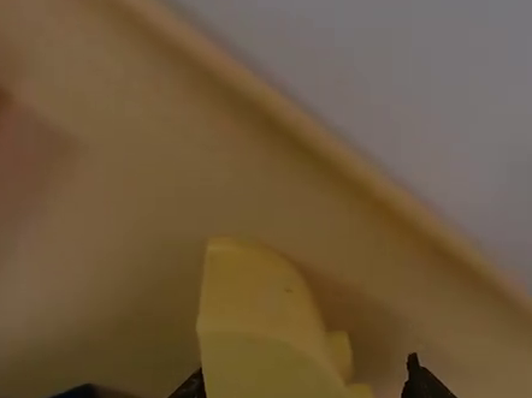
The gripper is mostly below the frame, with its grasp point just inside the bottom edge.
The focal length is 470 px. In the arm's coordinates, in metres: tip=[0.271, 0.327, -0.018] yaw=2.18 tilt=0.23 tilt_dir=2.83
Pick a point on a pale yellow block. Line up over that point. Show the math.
Pale yellow block: pixel (273, 393)
Going straight down, the gripper lands at: (308, 394)
Gap right in the picture ≈ -0.009 m
Gap up in the picture ≈ 0.017 m
Picture right, in the arm's axes = (cos(yaw), sin(yaw)) = (cos(2.18), sin(2.18)) = (-0.572, 0.820)
Picture up, in the arm's axes = (-sin(yaw), cos(yaw)) = (-0.820, -0.572)
Move = gap right × picture right + gap up × picture up = -0.009 × (-0.572, 0.820) + 0.017 × (-0.820, -0.572) = (-0.009, -0.017) m
Target = tip + move = (0.271, 0.327) + (-0.009, -0.017) = (0.262, 0.310) m
Length of the move = √((-0.009)² + (-0.017)²) = 0.019 m
Lined up to begin with (within 0.02 m)? 0.019 < 0.02, so yes
